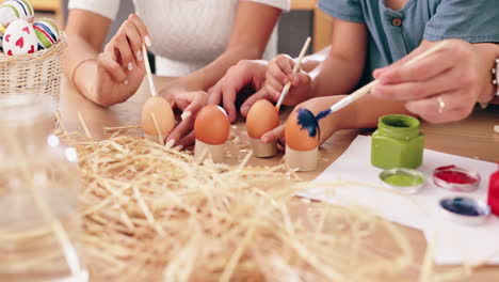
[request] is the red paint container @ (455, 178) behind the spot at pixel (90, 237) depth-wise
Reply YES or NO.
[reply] YES
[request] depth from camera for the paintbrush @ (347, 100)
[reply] Approx. 97.8 cm
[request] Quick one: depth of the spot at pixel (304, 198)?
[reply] Approx. 92.0 cm
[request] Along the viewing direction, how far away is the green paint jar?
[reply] Approx. 98.2 cm
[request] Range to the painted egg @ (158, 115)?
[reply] Approx. 106.3 cm
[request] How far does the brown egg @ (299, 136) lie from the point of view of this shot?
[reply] Approx. 98.9 cm
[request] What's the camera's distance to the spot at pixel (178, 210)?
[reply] Approx. 86.9 cm
